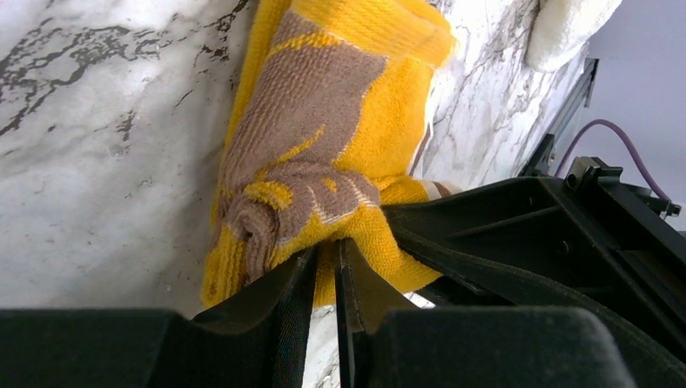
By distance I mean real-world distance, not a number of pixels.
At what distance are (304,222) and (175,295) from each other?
0.05 metres

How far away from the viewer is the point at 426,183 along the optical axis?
0.20 m

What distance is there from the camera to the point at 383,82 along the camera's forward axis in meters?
0.15

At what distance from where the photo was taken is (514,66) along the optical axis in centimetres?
33.0

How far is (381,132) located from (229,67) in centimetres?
7.1

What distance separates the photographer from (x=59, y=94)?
0.278 ft

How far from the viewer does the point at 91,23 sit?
8.6 centimetres

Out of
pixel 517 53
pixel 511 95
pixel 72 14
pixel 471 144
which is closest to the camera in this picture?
pixel 72 14

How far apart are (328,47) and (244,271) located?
0.254 ft

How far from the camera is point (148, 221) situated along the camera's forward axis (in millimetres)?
110

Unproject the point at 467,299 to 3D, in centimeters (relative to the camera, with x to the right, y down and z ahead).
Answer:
(5.1, 4.4, 15.5)

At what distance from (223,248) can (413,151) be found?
0.11 meters

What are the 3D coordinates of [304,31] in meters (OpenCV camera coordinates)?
(-0.012, -0.050, 0.117)

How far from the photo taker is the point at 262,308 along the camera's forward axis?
7.9 centimetres

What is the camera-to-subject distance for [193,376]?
39 millimetres

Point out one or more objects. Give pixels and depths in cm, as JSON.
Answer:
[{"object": "yellow towel", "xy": [344, 115], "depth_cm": 14.4}]

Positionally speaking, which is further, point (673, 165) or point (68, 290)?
point (673, 165)

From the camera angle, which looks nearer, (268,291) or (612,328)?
(268,291)
